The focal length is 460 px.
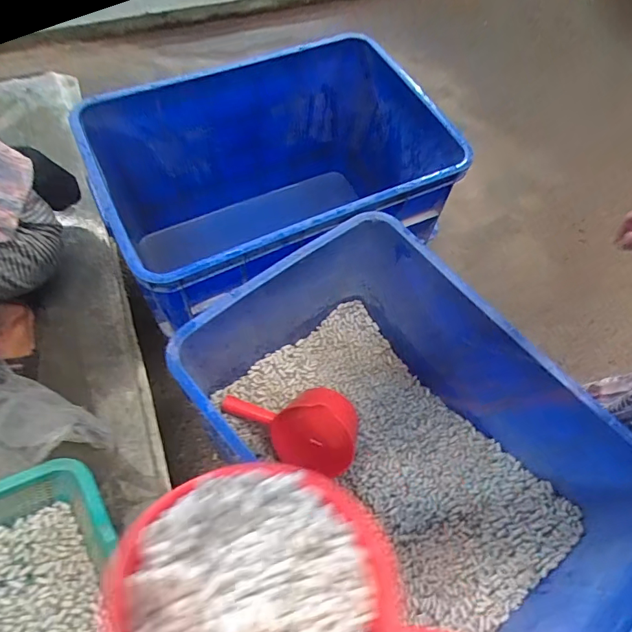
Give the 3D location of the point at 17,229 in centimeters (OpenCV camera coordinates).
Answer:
(-44.0, -12.8, 67.5)

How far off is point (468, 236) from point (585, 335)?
373 millimetres

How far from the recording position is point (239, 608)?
0.317m

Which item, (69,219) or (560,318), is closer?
(69,219)

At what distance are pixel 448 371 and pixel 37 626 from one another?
0.735 meters

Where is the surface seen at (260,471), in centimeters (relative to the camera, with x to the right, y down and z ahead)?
(-4.5, 12.5, 36.9)

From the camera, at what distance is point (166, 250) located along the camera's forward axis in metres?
1.199

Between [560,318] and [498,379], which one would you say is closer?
[498,379]

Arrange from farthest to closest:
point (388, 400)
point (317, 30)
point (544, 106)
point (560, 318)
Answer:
point (544, 106)
point (317, 30)
point (560, 318)
point (388, 400)

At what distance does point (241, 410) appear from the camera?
0.818 m

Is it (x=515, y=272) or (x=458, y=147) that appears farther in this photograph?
(x=515, y=272)

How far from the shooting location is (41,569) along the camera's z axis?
0.654 metres

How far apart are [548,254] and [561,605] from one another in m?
0.871

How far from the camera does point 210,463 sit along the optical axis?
91.2cm

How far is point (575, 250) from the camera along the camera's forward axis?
1238mm

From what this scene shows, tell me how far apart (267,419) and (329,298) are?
0.266 metres

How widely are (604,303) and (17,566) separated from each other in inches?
52.02

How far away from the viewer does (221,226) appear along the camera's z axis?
4.116ft

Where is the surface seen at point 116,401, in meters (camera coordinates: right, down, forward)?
(-0.350, 0.150, 0.803)

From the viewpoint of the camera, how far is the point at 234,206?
1218 mm

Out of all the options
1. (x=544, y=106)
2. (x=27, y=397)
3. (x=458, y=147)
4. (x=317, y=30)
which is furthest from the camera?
(x=544, y=106)

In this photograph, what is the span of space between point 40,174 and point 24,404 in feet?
1.304

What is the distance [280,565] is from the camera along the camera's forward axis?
1.085 ft
